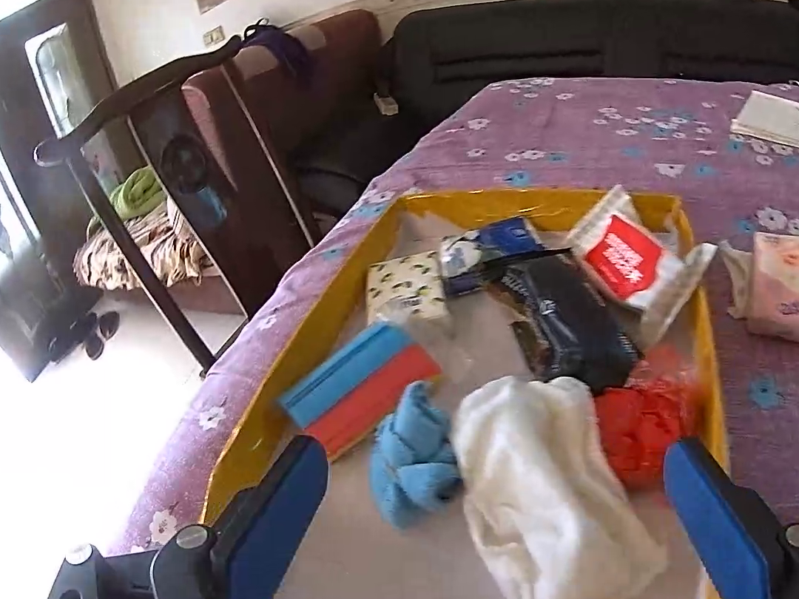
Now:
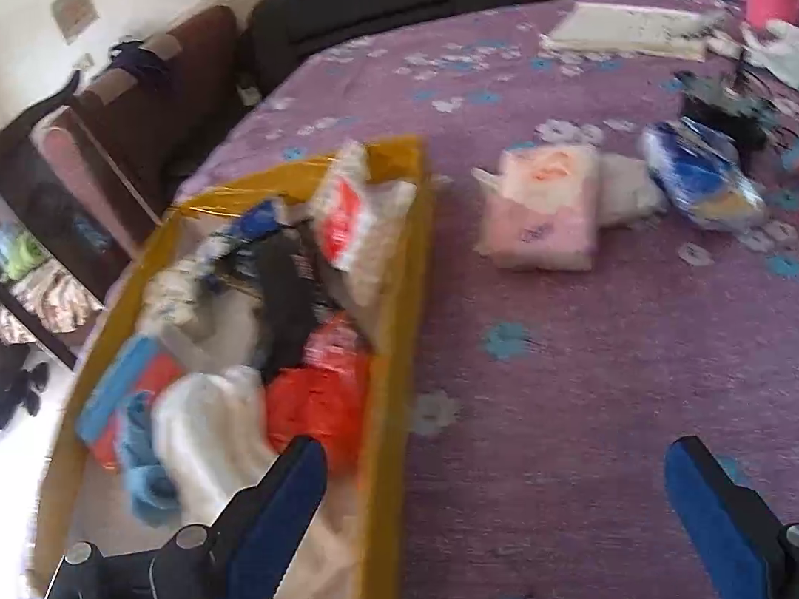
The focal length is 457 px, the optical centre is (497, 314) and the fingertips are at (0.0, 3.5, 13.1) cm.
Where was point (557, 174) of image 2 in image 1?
out of view
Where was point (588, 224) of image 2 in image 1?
out of view
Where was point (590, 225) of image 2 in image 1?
out of view
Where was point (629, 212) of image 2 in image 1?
out of view
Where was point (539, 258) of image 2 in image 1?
[791, 329]
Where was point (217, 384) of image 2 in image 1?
[542, 390]
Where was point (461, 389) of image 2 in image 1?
[734, 427]
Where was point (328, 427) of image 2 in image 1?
[664, 445]
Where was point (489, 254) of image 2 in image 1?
[744, 318]
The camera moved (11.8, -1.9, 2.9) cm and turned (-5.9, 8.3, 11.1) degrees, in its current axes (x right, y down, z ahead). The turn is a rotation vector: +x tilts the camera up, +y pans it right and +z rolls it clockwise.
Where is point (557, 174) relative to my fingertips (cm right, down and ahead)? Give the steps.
In image 1: out of view, so can't triangulate
Estimated depth ~ 24.1 cm
Right of the camera ~ 3.3 cm
Down from the camera ~ -7.7 cm
Offset = (right, down, depth) - fingertips = (3.3, -7.7, 24.1) - (0.0, 3.5, 13.1) = (3.3, -11.2, 11.0) cm
If I closed now, would that point be between the fingertips? no
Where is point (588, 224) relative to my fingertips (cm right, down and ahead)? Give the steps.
In image 1: out of view, so can't triangulate
Estimated depth ~ 22.3 cm
Right of the camera ~ 4.6 cm
Down from the camera ~ -4.5 cm
Offset = (right, down, depth) - fingertips = (4.6, -4.5, 22.3) - (0.0, 3.5, 13.1) = (4.6, -8.0, 9.2) cm
If I closed now, would that point be between the fingertips? no
